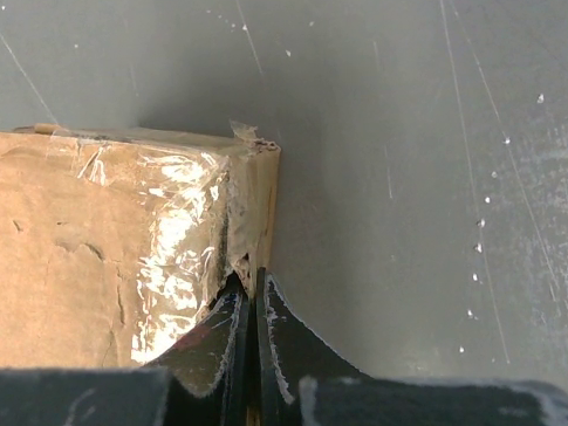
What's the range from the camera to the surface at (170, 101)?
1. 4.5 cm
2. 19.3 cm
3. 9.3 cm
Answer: 2.
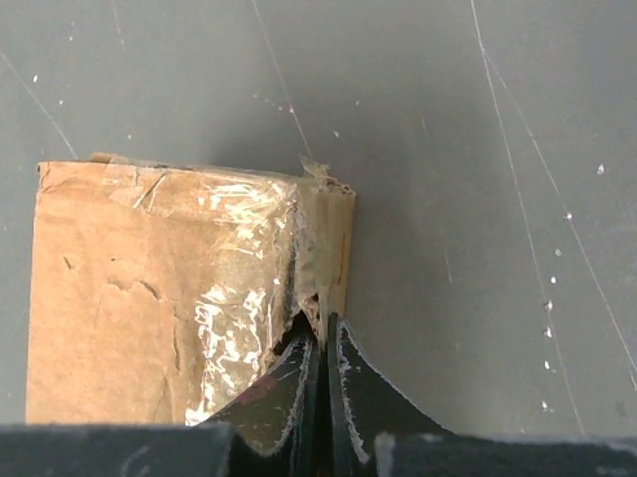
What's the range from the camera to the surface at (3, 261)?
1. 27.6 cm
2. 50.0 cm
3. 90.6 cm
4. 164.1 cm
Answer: 1.
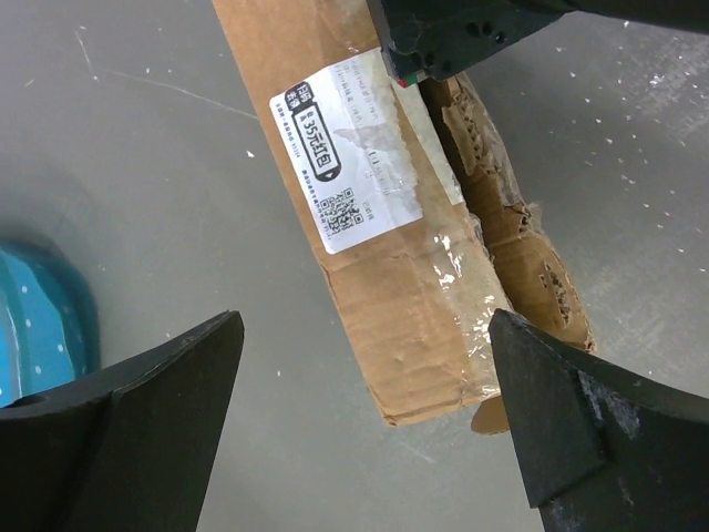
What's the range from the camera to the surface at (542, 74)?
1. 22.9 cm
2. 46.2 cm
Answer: 1.
